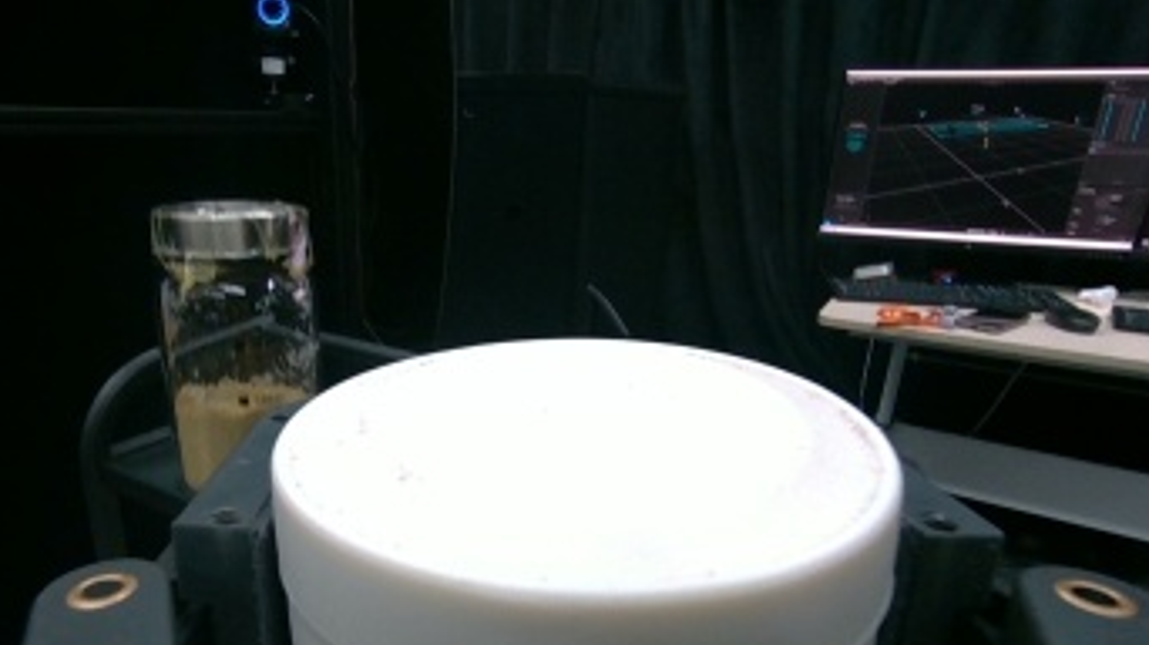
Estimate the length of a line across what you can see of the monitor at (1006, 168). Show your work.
True size ~ 34.8 cm
Opposite edges: (1006, 72), (1006, 246)
Apparent size = 246 - 72 = 174 px
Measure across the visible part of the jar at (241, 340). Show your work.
True size ~ 5.4 cm
Opposite edges: (162, 348), (316, 333)
Apparent size = sqrt((316 - 162)**2 + (348 - 333)**2) = 155 px
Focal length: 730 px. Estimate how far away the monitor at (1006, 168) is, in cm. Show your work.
Depth = focal length * true size / apparent size = 730 * 34.8 / 174 = 146.0 cm
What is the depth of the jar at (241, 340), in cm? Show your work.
Depth = focal length * true size / apparent size = 730 * 5.4 / 155 = 25.4 cm
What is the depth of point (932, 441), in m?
1.707
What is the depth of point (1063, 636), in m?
0.061
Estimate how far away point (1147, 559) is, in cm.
173.7
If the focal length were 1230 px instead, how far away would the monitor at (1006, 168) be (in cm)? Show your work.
Depth = focal length * true size / apparent size = 1230 * 34.8 / 174 = 246.0 cm
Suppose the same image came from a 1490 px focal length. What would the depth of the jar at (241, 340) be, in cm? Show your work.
Depth = focal length * true size / apparent size = 1490 * 5.4 / 155 = 51.9 cm
